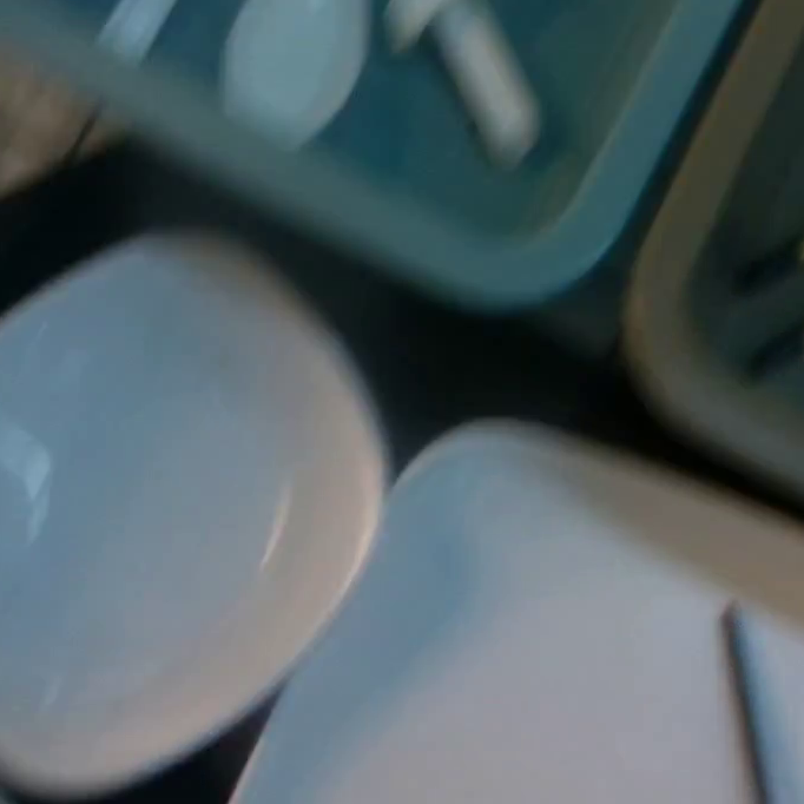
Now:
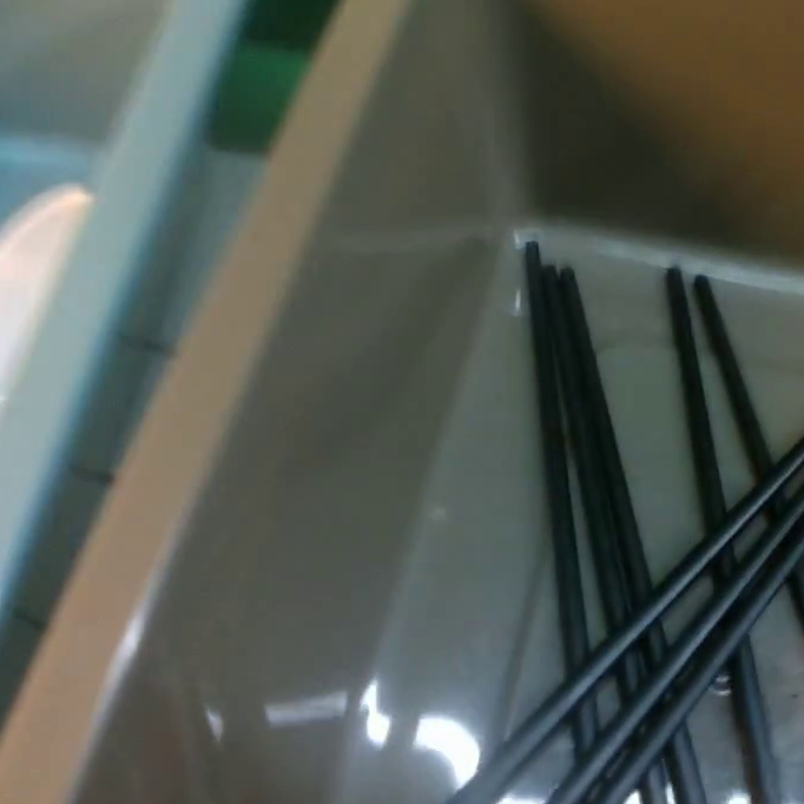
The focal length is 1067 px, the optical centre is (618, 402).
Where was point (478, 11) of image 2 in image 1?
out of view
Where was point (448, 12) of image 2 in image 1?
out of view
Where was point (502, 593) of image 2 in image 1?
out of view
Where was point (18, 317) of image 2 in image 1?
out of view
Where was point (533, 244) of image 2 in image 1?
out of view
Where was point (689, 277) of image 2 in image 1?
out of view
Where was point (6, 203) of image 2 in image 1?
out of view
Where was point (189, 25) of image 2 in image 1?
out of view
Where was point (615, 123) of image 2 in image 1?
out of view
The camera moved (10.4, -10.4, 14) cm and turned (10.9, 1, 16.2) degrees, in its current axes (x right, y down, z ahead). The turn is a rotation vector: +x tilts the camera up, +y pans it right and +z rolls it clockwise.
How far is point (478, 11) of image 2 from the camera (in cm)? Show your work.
Same point in image 1: out of view, so can't triangulate
Estimated depth ≈ 25.3 cm
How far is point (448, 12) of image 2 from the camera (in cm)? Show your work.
Same point in image 1: out of view, so can't triangulate
Estimated depth ≈ 24.8 cm
